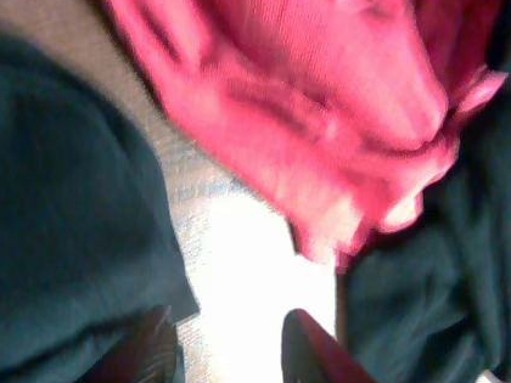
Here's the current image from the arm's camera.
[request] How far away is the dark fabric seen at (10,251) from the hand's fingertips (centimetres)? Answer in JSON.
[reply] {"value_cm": 8}
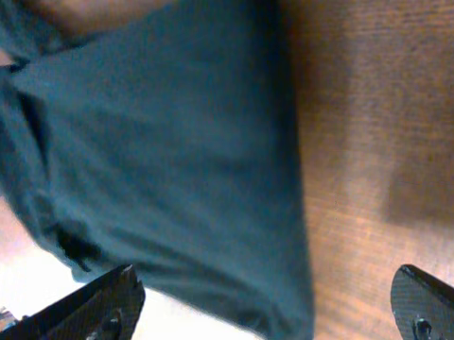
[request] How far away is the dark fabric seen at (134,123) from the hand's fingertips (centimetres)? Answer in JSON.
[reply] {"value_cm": 12}
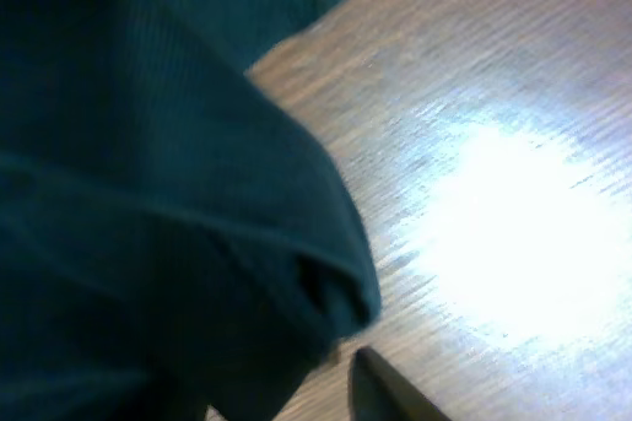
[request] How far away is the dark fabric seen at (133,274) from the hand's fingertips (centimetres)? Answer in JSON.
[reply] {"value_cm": 4}
